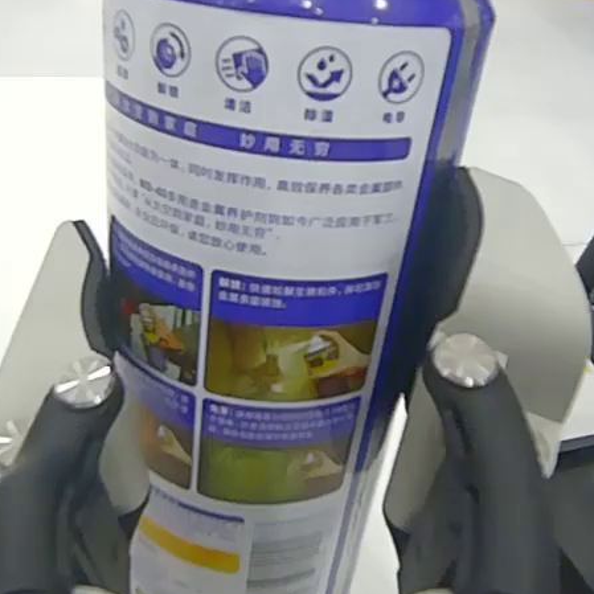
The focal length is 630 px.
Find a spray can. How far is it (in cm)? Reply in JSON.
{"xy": [293, 9], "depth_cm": 7.5}
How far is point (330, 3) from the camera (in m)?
0.075
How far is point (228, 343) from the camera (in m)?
0.094
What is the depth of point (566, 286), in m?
0.086
